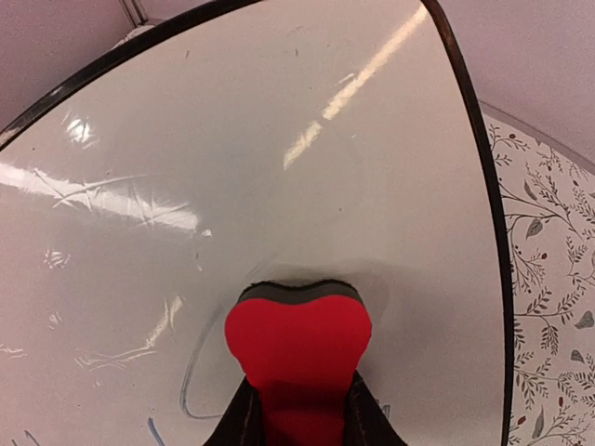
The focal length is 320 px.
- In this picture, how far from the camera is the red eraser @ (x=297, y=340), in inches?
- Estimated at 3.1 inches.
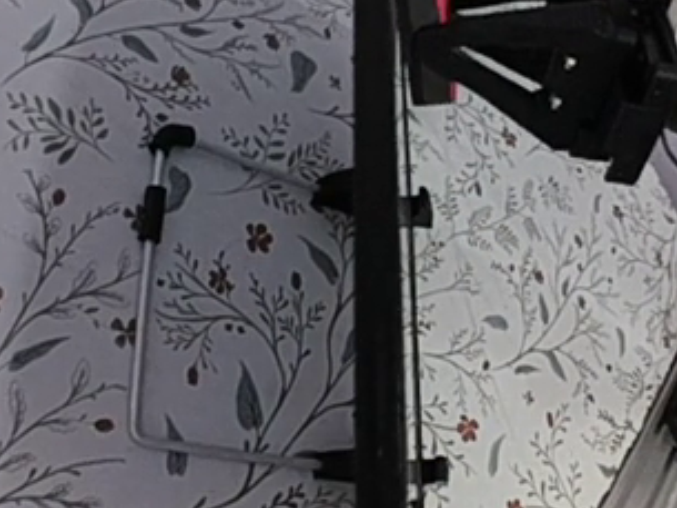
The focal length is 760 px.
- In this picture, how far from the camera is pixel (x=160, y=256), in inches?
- Estimated at 13.4 inches.
